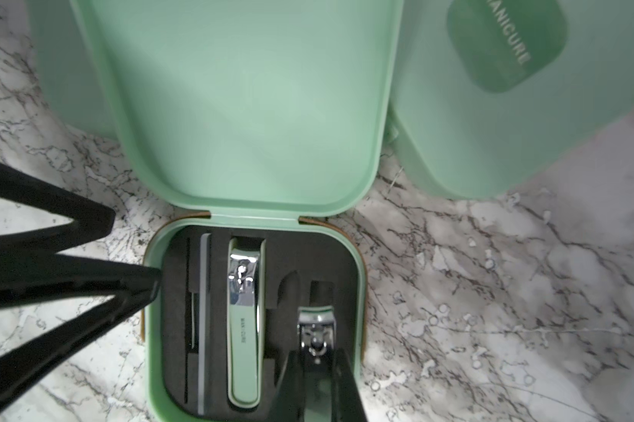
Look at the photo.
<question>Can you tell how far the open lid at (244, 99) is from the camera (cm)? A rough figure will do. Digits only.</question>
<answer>9</answer>
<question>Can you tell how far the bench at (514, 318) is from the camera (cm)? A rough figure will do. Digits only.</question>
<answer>14</answer>
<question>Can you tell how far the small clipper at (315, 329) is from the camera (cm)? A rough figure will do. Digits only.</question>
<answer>9</answer>
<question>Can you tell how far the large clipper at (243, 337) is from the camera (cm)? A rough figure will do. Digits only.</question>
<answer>13</answer>
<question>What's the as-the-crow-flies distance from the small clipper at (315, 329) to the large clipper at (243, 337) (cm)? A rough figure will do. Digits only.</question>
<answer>6</answer>
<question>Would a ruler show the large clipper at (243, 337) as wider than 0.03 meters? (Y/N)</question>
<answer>N</answer>
